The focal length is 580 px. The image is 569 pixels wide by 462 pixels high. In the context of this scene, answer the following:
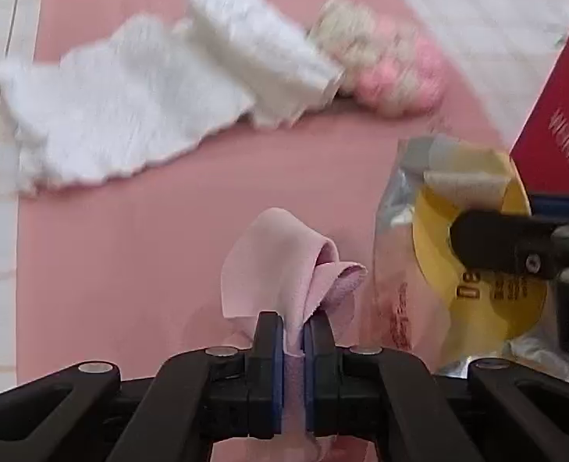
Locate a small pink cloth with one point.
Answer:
(278, 271)

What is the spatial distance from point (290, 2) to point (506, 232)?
317 mm

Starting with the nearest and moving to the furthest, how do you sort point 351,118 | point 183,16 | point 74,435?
point 74,435 < point 351,118 < point 183,16

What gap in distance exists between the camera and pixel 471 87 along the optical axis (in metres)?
0.382

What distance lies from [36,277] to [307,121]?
0.176 m

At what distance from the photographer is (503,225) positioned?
0.154 m

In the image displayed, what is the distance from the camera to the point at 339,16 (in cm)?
32.5

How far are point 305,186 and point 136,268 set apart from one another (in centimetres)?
9.9

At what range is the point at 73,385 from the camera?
0.090m

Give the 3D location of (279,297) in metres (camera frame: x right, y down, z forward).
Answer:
(-0.001, 0.017, 0.144)

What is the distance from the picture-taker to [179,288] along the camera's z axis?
26.1 centimetres

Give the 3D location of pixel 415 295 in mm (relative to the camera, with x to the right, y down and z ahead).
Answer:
(39, 19, 171)

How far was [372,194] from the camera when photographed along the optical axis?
310 millimetres

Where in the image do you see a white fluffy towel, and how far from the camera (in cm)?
(141, 96), 32.5 cm

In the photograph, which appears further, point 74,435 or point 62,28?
point 62,28

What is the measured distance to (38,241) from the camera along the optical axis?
0.265 m

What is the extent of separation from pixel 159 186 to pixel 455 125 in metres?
0.186

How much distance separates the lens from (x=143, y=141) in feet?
0.995

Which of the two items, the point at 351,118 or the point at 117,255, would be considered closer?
the point at 117,255
